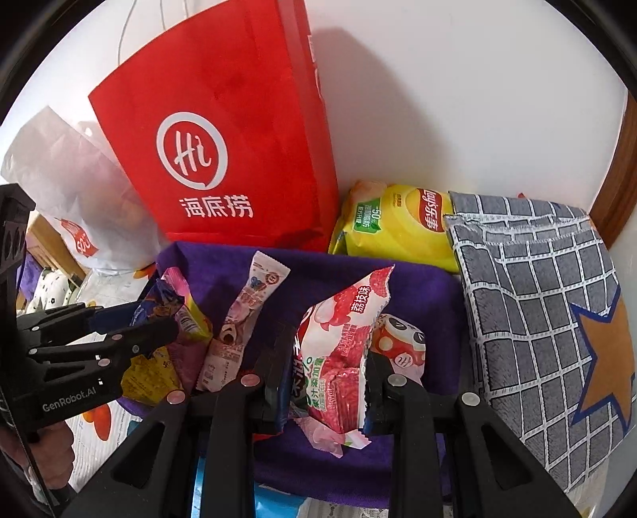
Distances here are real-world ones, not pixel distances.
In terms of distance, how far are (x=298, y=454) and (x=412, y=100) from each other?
355 millimetres

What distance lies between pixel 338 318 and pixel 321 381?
0.081 feet

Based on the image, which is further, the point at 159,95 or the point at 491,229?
the point at 491,229

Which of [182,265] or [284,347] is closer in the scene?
[284,347]

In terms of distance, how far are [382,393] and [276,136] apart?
169mm

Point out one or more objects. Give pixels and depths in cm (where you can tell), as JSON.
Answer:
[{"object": "basket", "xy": [422, 295], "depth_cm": 21.1}, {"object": "yellow chip bag", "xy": [398, 227], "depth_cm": 24.2}, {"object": "star", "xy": [609, 362]}]

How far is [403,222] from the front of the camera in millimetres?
244

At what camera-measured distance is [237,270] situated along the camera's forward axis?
272mm

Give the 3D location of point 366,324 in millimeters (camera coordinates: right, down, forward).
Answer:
(16, 19, 86)

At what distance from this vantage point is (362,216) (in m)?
0.250

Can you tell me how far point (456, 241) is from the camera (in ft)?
0.640

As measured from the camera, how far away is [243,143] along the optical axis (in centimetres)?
16.4

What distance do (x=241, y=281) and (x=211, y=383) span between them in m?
0.121

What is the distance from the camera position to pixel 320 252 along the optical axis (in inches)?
9.56

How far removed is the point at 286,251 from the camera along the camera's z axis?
0.806 ft

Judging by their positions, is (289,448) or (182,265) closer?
(289,448)

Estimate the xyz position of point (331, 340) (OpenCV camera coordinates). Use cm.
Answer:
(0.3, 2.5, 8.8)

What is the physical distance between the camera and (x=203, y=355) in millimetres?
198
